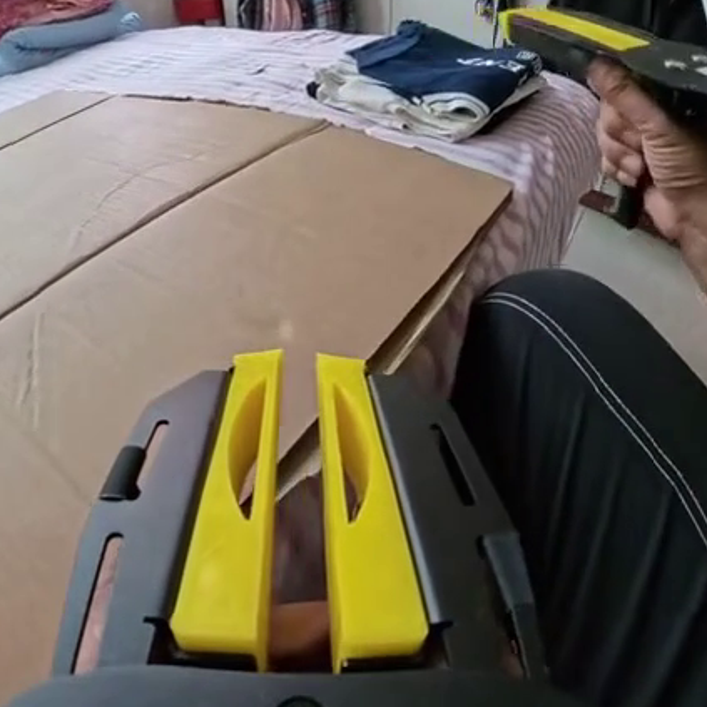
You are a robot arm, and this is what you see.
1. How far are the surface at (243, 24) and the surface at (87, 370) from each other? Roughly is fine.
Just about 2455 millimeters.
2. what depth is the surface at (243, 24) at
Roughly is fine.
It's roughly 2034 millimeters from the lens.
3. Assess if the surface at (10, 66) is at a larger distance from the camera than the surface at (308, 66). Reply YES or NO.
YES
4. Given the surface at (482, 27) and the surface at (87, 370), return the one farther from the camera.
The surface at (482, 27) is the more distant one.
